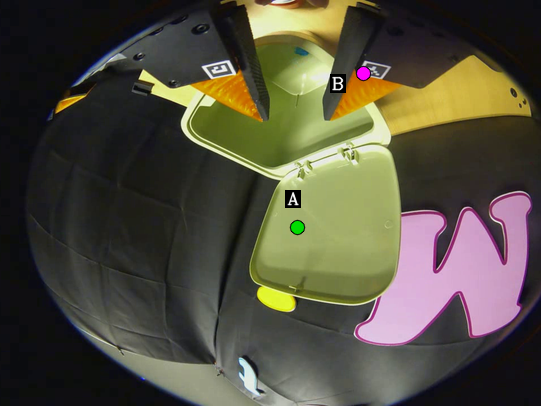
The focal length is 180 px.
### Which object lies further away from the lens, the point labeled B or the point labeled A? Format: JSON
{"answer": "point labeled A"}

